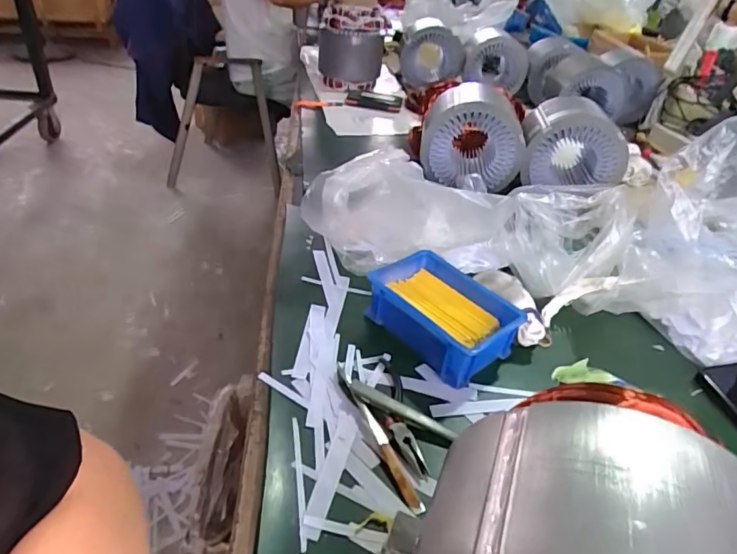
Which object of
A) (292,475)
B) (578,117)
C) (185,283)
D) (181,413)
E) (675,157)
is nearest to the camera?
(292,475)

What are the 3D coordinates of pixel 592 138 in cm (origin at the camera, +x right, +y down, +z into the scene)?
(35.5, -22.0, 78.3)

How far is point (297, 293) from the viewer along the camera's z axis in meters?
0.579

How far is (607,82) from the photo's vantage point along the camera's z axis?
1166mm

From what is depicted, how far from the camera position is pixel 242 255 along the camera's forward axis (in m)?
1.923

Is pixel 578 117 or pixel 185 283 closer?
pixel 578 117

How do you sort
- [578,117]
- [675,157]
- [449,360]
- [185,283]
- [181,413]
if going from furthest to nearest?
[185,283] > [181,413] > [578,117] > [675,157] > [449,360]

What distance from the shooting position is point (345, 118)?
3.726 feet

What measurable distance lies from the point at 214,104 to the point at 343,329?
7.373ft

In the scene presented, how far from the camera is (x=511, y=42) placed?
1.314 metres

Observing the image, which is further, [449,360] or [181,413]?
[181,413]

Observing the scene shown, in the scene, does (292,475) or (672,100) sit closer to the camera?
(292,475)

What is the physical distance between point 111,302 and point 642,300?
1.924 metres

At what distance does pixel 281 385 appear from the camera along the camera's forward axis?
45.2cm

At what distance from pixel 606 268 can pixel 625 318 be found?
0.067 meters

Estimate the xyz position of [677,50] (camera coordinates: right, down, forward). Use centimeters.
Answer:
(77.0, -56.6, 123.4)

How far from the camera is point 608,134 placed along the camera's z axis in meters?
0.769

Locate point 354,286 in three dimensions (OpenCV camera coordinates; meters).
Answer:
(-0.017, 0.012, 0.603)

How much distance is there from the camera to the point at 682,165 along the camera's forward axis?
0.534 m

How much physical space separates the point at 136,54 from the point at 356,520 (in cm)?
229.5

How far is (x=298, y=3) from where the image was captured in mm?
1838

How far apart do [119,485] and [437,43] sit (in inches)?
54.34

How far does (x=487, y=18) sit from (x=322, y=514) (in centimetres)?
194.3
